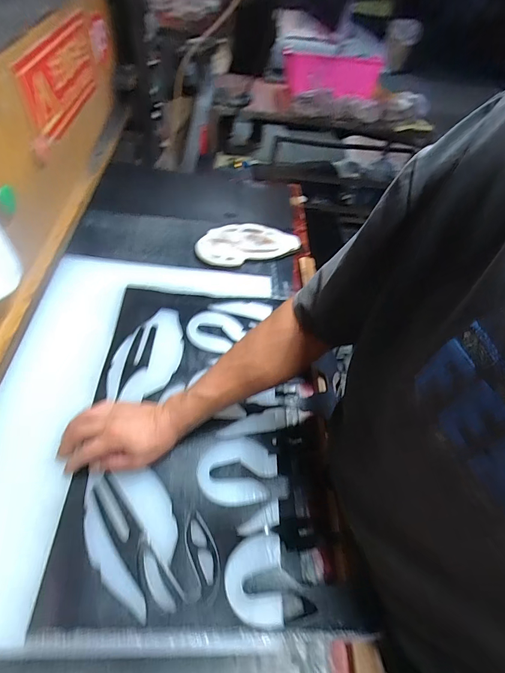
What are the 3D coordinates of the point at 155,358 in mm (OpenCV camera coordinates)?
(-167, 39, 597)

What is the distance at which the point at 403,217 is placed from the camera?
0.884 ft

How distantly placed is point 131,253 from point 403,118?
1.757 meters

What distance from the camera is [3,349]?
1.685 ft

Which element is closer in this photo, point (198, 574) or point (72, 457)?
point (198, 574)

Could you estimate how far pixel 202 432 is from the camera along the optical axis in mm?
525

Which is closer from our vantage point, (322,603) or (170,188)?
(322,603)

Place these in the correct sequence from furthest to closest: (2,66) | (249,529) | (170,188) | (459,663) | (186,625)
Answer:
(170,188)
(2,66)
(249,529)
(186,625)
(459,663)

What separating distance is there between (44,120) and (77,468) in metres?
0.593

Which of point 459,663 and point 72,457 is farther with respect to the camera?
point 72,457

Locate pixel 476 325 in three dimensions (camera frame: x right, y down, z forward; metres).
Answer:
(0.144, -0.007, 0.224)

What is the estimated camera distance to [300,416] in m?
0.573

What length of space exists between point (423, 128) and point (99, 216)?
6.166 feet

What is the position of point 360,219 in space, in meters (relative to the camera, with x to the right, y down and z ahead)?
(0.693, -0.747, 2.232)

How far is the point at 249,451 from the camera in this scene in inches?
20.27

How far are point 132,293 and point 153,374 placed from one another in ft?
0.607

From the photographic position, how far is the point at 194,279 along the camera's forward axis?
0.708 metres

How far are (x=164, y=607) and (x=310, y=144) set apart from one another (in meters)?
2.079

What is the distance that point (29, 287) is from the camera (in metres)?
0.572

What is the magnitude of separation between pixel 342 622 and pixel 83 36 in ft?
3.886

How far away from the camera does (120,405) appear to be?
0.501 meters

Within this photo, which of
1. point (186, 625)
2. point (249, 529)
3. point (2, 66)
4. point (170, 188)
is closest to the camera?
point (186, 625)

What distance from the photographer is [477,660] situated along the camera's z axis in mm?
263
